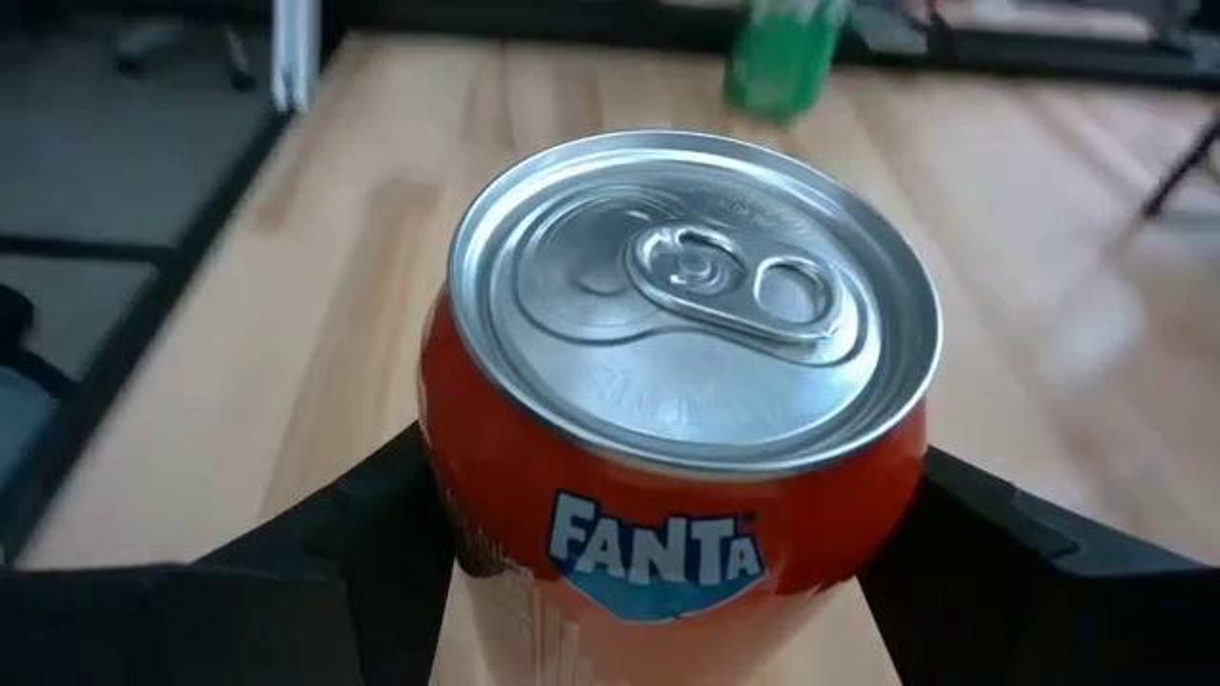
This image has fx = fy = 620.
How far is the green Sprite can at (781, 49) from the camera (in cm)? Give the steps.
Actual size ~ 6.3 cm
Edges: (738, 35), (828, 66)
Apparent size = sqrt((828 - 738)**2 + (66 - 35)**2) = 95 px
Depth = focal length * actual size / apparent size = 620 * 6.3 / 95 = 41.1 cm
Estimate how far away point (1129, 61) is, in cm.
52.7
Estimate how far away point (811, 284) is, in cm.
7.5
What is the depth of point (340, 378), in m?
0.244
